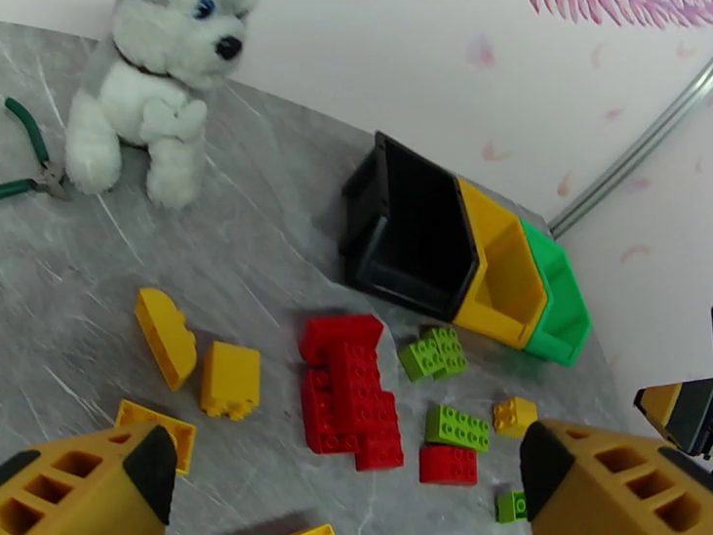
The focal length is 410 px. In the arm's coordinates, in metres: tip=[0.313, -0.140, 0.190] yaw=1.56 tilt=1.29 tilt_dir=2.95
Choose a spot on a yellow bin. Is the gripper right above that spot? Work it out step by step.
Yellow bin: pixel (512, 310)
Going straight down, the gripper lands at: (196, 499)
Error right in the image: about 0.322 m
Error up in the image: about 0.239 m
Image right, in the arm's axes = (cos(yaw), sin(yaw)) = (cos(1.56), sin(1.56)) = (0.011, 1.000)
Image up, in the arm's axes = (-sin(yaw), cos(yaw)) = (-1.000, 0.011)
Move = error right * image right + error up * image up = 0.322 * (0.011, 1.000) + 0.239 * (-1.000, 0.011) = (-0.235, 0.325) m
New position = tip + move = (0.313, -0.140) + (-0.235, 0.325) = (0.078, 0.185) m
Length of the move = sqrt((-0.235)^2 + 0.325^2) = 0.401 m
Lined up (within 0.02 m)? 0.401 >= 0.02, so no
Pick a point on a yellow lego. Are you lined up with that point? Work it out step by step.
Yellow lego: pixel (230, 379)
Going straight down, the gripper lands at: (196, 499)
Error right in the image: about 0.004 m
Error up in the image: about 0.078 m
Image right, in the arm's axes = (cos(yaw), sin(yaw)) = (cos(1.56), sin(1.56)) = (0.011, 1.000)
Image up, in the arm's axes = (-sin(yaw), cos(yaw)) = (-1.000, 0.011)
Move = error right * image right + error up * image up = 0.004 * (0.011, 1.000) + 0.078 * (-1.000, 0.011) = (-0.078, 0.005) m
New position = tip + move = (0.313, -0.140) + (-0.078, 0.005) = (0.235, -0.135) m
Length of the move = sqrt((-0.078)^2 + 0.005^2) = 0.078 m
Lined up (within 0.02 m)? 0.078 >= 0.02, so no
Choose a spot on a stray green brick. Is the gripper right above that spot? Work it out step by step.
Stray green brick: pixel (512, 507)
Going straight down, the gripper lands at: (196, 499)
Error right in the image: about 0.275 m
Error up in the image: about 0.003 m
Image right, in the arm's axes = (cos(yaw), sin(yaw)) = (cos(1.56), sin(1.56)) = (0.011, 1.000)
Image up, in the arm's axes = (-sin(yaw), cos(yaw)) = (-1.000, 0.011)
Move = error right * image right + error up * image up = 0.275 * (0.011, 1.000) + 0.003 * (-1.000, 0.011) = (0.000, 0.275) m
New position = tip + move = (0.313, -0.140) + (0.000, 0.275) = (0.313, 0.135) m
Length of the move = sqrt(0.000^2 + 0.275^2) = 0.275 m
Lined up (within 0.02 m)? 0.275 >= 0.02, so no
